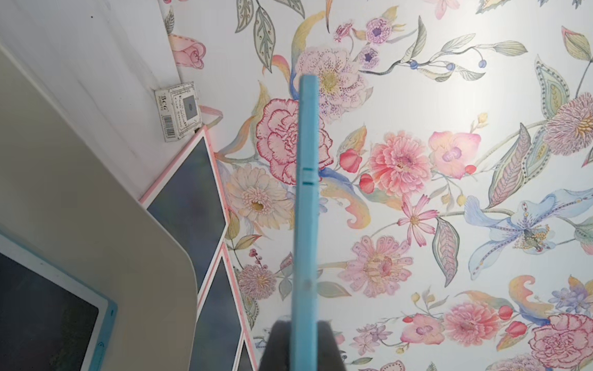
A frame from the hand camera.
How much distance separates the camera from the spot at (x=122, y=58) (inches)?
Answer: Approximately 14.8 in.
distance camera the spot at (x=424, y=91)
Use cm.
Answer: 53.9 cm.
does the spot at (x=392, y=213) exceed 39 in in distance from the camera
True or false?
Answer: false
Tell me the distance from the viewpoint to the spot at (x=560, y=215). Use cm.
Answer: Looks like 63.4 cm.
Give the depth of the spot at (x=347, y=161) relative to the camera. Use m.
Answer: The depth is 0.607 m.
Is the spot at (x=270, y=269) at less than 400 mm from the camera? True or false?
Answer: false
